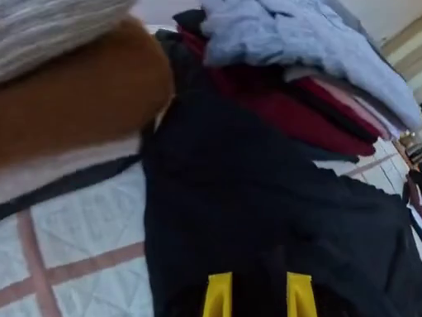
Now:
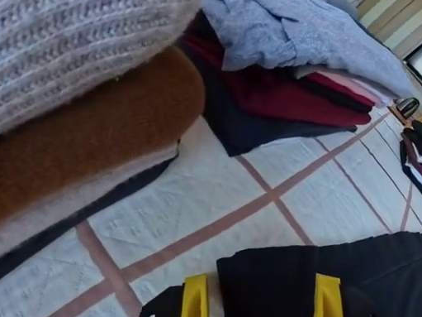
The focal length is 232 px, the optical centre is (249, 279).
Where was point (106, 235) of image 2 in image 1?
[45, 228]
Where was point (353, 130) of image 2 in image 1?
[354, 161]
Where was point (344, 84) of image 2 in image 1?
[345, 101]
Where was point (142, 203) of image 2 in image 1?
[92, 199]
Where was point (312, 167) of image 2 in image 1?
hidden
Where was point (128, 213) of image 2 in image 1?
[74, 208]
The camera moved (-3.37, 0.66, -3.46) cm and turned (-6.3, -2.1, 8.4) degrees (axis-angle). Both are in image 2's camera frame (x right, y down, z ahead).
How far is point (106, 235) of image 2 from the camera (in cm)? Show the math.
In image 1: (45, 228)
Lens distortion: too large to triangulate
Depth ~ 15.9 cm
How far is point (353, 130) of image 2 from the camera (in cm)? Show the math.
In image 1: (354, 161)
Lens distortion: too large to triangulate
Depth ~ 37.6 cm
